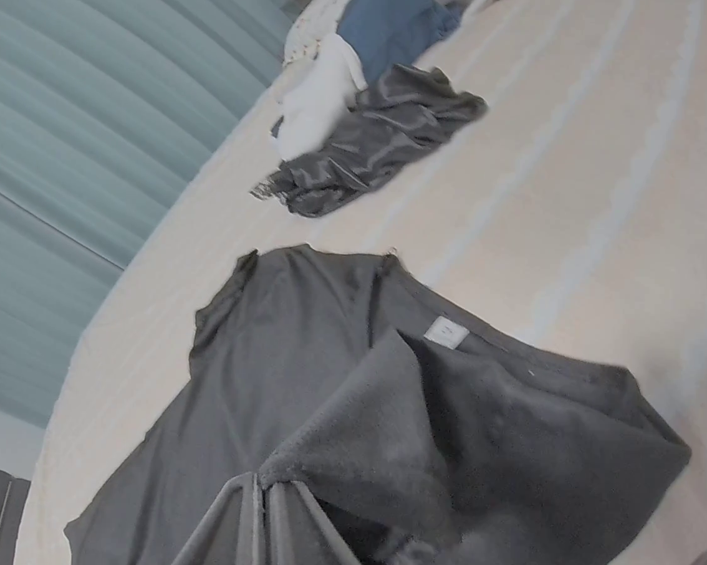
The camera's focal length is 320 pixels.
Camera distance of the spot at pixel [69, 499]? Depth: 14.8 inches.
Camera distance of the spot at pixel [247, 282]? Depth: 14.7 inches.
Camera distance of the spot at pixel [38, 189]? Depth: 41.7 inches.
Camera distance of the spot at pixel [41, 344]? Depth: 53.4 inches.
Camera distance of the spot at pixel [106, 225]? Depth: 51.8 inches.
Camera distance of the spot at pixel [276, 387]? Depth: 9.9 inches.
